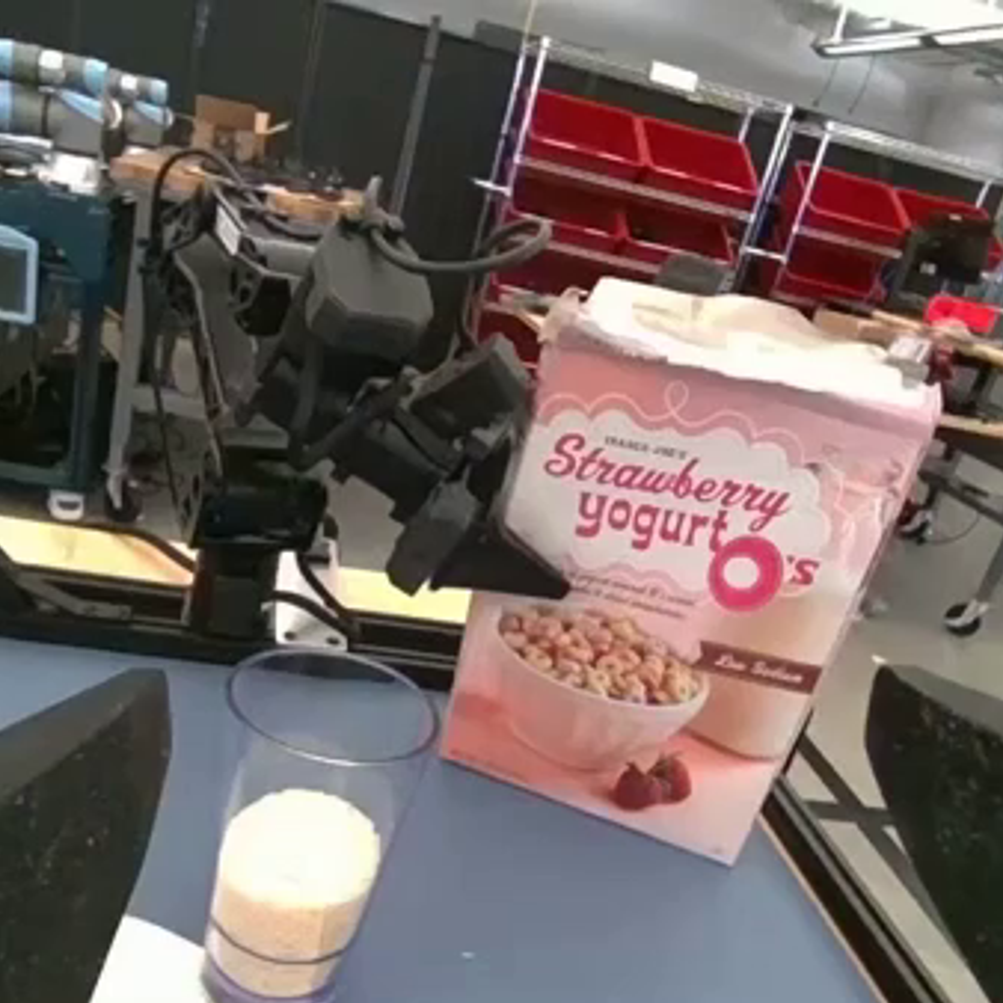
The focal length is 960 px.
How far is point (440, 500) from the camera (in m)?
0.48
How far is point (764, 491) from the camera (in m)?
0.49
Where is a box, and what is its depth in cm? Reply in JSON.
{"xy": [235, 129], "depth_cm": 285.9}
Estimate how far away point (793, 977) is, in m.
0.49
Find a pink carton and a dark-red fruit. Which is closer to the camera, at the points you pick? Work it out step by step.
Pink carton: pixel (731, 428), depth ≈ 48.4 cm
Dark-red fruit: pixel (639, 790), depth ≈ 56.6 cm
Depths: 48.4 < 56.6
Closer: pink carton
